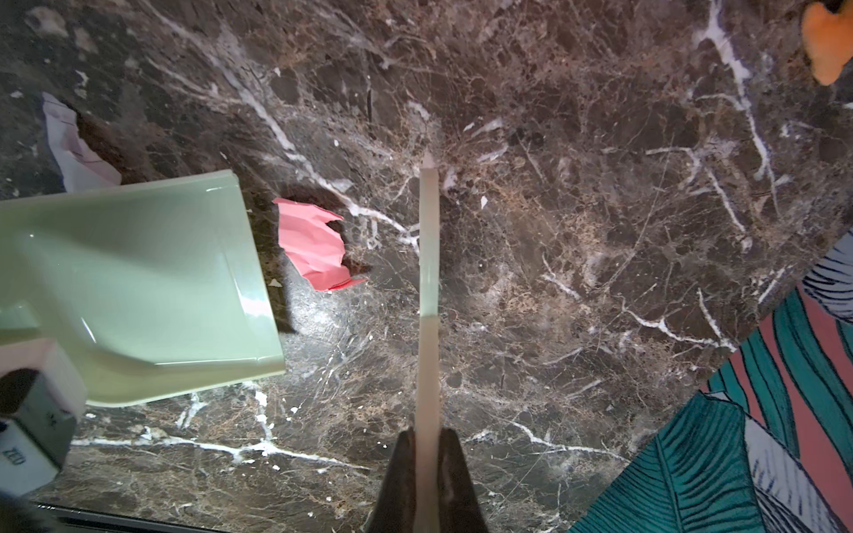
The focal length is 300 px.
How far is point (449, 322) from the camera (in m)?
0.258
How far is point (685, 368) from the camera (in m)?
0.336
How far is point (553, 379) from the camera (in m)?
0.305
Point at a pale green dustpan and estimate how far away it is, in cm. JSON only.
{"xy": [131, 276], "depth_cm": 19.3}
